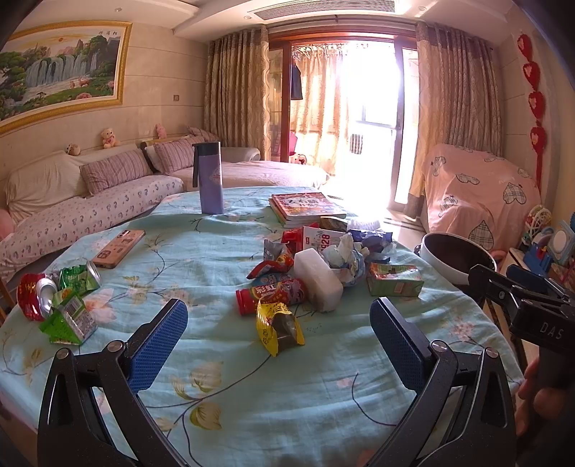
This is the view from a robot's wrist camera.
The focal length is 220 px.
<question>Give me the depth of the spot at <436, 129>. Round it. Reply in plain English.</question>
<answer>The distance from the camera to the spot at <436, 129> is 1.5 meters.</answer>
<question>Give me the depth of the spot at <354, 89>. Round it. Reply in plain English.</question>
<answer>The distance from the camera to the spot at <354, 89> is 2.9 meters.</answer>
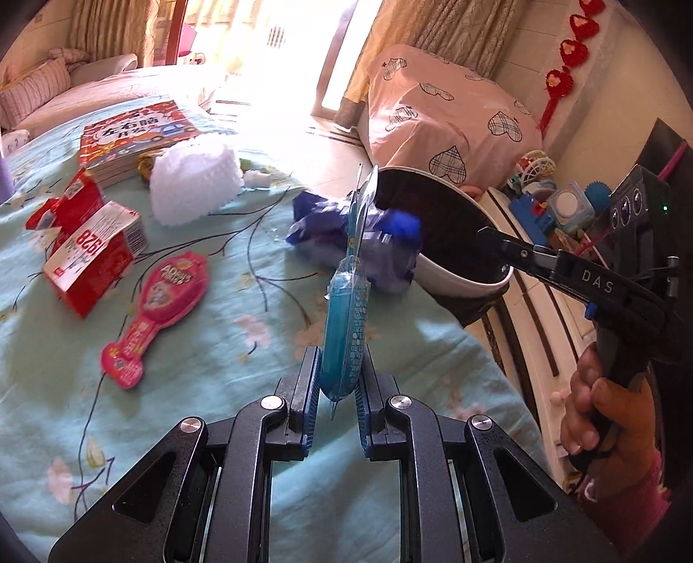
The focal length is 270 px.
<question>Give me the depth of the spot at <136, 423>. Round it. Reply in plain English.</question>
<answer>The distance from the camera to the spot at <136, 423> is 0.1 meters.</answer>
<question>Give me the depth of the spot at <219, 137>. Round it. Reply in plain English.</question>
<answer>The distance from the camera to the spot at <219, 137> is 0.2 meters.</answer>
